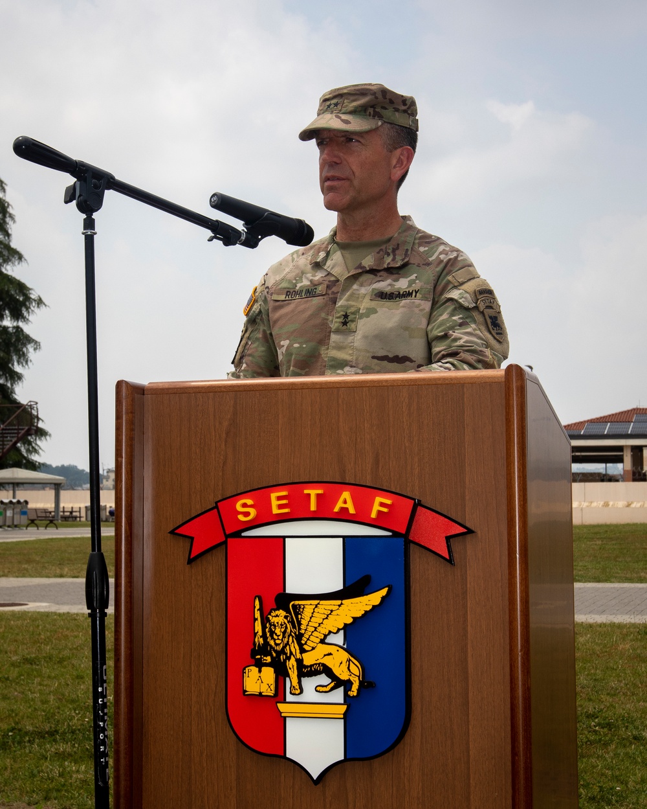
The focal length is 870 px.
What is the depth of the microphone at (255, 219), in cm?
222.9
